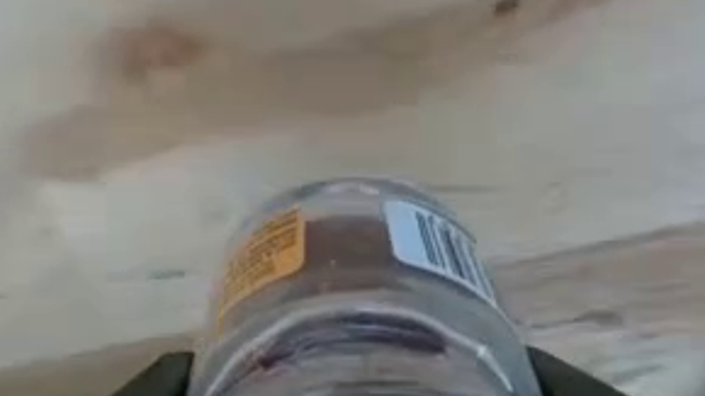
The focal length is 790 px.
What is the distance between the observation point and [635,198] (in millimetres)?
141

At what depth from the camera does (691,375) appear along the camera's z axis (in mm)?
155

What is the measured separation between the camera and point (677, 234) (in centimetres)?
14.3

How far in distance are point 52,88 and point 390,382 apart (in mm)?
91

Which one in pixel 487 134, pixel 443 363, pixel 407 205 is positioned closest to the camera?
pixel 443 363

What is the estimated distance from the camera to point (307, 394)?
0.075 meters

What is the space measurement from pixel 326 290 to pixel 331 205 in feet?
0.079

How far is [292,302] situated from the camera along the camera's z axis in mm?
91

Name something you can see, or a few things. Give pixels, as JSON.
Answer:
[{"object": "small glass jar", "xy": [361, 377]}]

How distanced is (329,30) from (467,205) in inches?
1.55

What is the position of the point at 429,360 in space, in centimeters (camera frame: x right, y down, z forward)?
(0.8, 1.7, 8.0)

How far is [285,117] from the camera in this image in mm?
138

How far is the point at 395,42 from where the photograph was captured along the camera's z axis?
0.432ft

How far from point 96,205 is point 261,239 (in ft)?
0.167

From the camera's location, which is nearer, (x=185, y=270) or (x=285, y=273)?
(x=285, y=273)

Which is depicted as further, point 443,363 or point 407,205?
point 407,205

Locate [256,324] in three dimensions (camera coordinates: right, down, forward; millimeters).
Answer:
(-11, 15, 89)

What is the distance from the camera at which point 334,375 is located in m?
0.077
